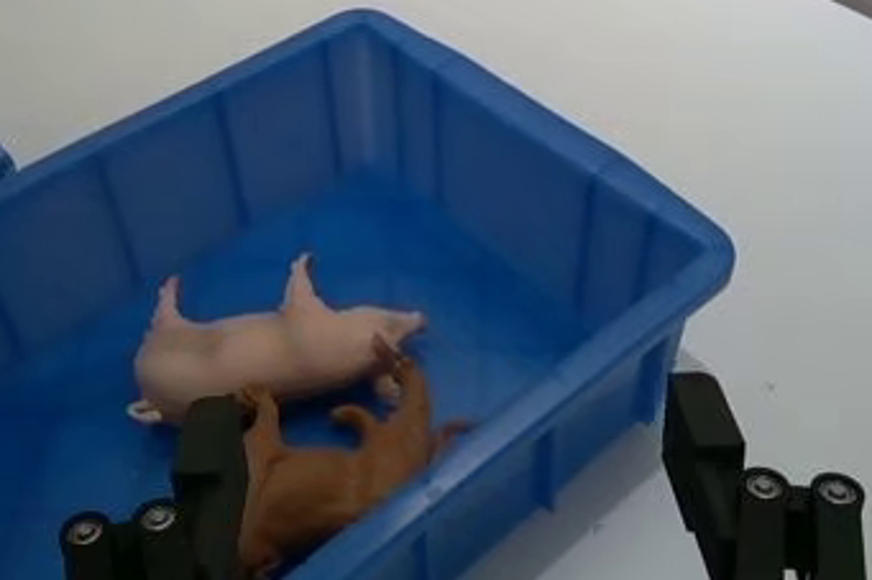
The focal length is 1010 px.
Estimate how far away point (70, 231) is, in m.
0.34
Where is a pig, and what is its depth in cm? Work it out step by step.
Pixel: (303, 348)
Endpoints: (138, 351), (420, 314)
Apparent size = sqrt((420 - 138)^2 + (351 - 314)^2) = 284 px
Actual size: about 9.2 cm
Distance = focal length * actual size / apparent size = 1010 * 9.2 / 284 = 32.7 cm
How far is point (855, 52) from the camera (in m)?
0.47
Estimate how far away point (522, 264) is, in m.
0.37
